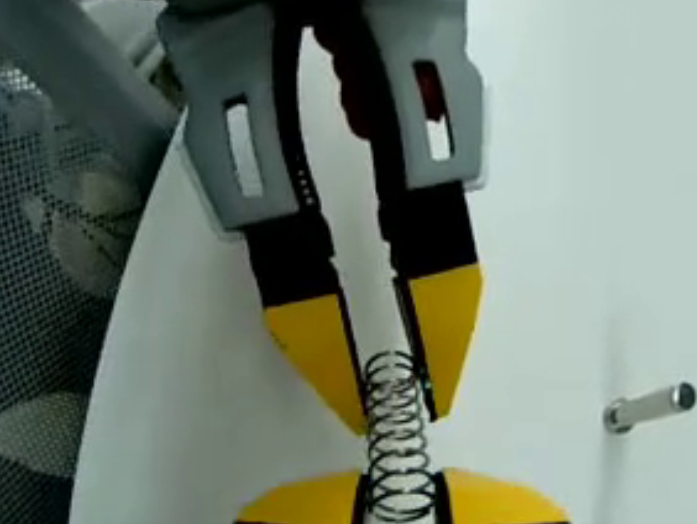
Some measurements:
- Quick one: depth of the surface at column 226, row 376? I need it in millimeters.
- The camera is 230 mm from the surface at column 226, row 376.
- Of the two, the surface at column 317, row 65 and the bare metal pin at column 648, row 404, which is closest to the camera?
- The bare metal pin at column 648, row 404 is nearer the lens.
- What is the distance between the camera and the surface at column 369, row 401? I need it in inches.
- Maybe 5.6 in.
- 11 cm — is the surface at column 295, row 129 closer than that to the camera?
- nope
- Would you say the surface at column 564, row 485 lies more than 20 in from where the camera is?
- nope
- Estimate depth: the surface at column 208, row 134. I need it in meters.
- Estimated at 0.128 m.
